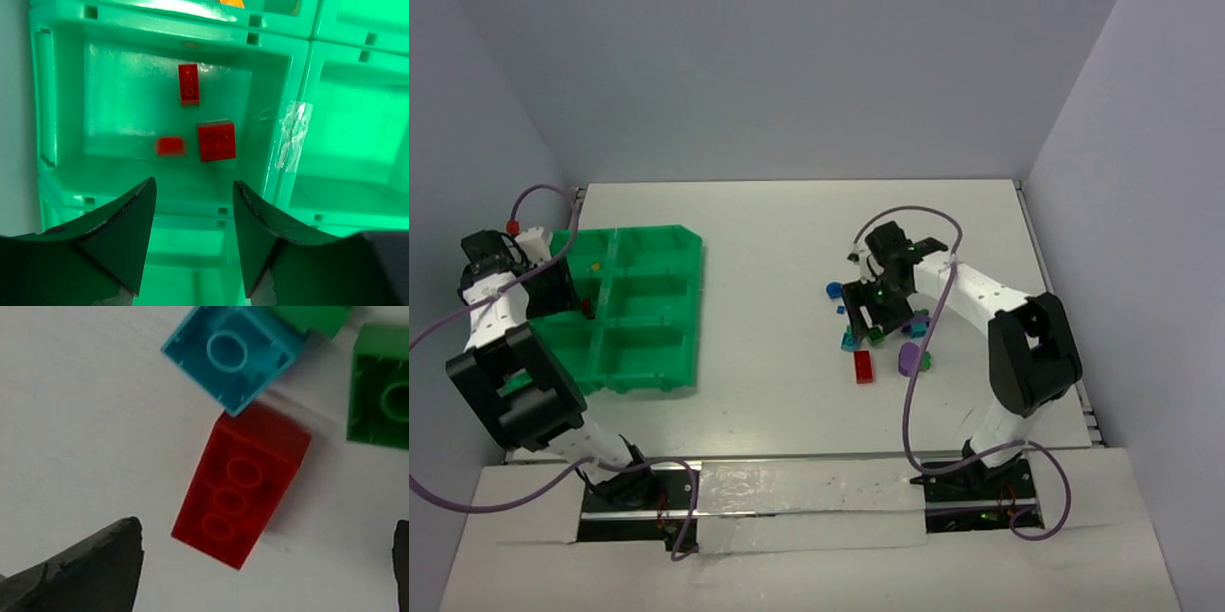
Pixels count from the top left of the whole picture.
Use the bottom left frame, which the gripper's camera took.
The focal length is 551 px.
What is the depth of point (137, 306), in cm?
18.9
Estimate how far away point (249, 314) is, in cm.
15.5
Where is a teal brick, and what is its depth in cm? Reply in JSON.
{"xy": [232, 355], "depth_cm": 16.9}
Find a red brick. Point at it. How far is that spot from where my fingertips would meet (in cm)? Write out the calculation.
Where the fingertips would meet: at (264, 532), depth ≈ 14.9 cm
Red brick: at (243, 486), depth ≈ 19.6 cm
Ahead = object depth - fingertip depth = 19.6 - 14.9 = 4.7 cm
Right of the fingertips ≈ -0.9 cm
Down from the fingertips ≈ -1.0 cm
Total distance = sqrt(ahead^2 + right^2 + down^2) = sqrt(4.7^2 + (-0.9)^2 + (-1.0)^2) = 4.9 cm
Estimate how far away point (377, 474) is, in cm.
20.4
